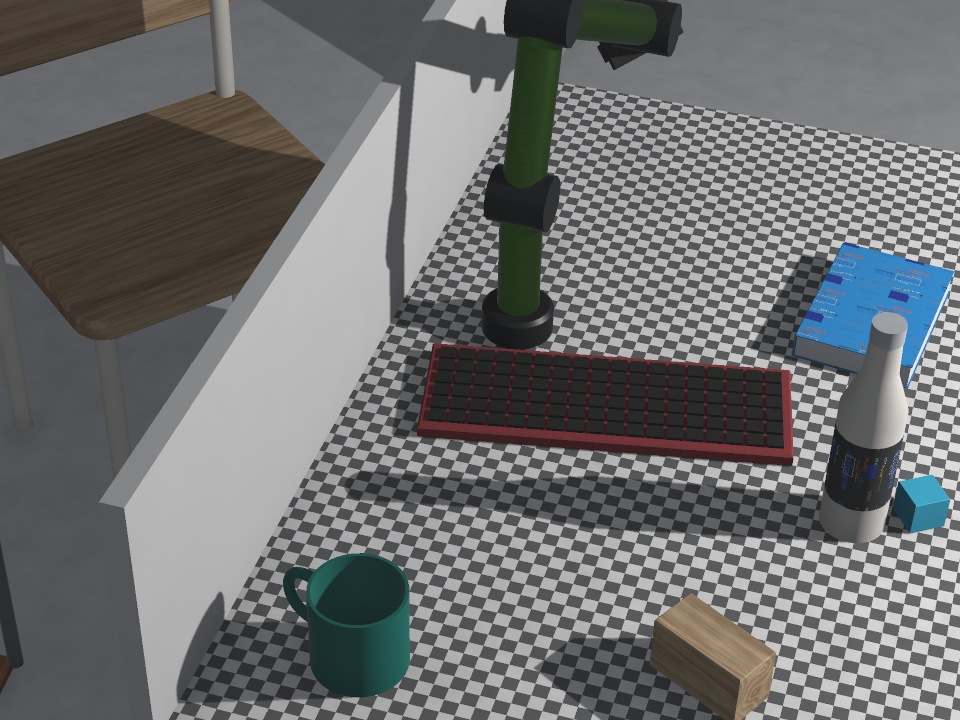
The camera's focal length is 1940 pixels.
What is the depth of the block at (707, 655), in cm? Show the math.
Physical size ≈ 11.3 cm
Edges: (656, 619), (767, 697)
Apparent size = √((767 − 656)² + (697 − 619)²) = 136 px
Distance from the camera = focal length × physical size ÷ apparent size = 1940 × 11.3 ÷ 136 = 161.2 cm
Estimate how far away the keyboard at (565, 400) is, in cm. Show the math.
Physical size ≈ 35.7 cm
Edges: (424, 389), (791, 418)
Apparent size = √((791 − 424)² + (418 − 389)²) = 368 px
Distance from the camera = focal length × physical size ÷ apparent size = 1940 × 35.7 ÷ 368 = 188.2 cm
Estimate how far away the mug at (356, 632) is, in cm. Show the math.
Physical size ≈ 11.8 cm
Edges: (338, 556), (372, 695)
Apparent size = √((372 − 338)² + (695 − 556)²) = 143 px
Distance from the camera = focal length × physical size ÷ apparent size = 1940 × 11.8 ÷ 143 = 160.1 cm
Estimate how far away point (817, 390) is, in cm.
192.9
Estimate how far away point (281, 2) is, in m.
3.96
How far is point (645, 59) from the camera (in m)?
3.81
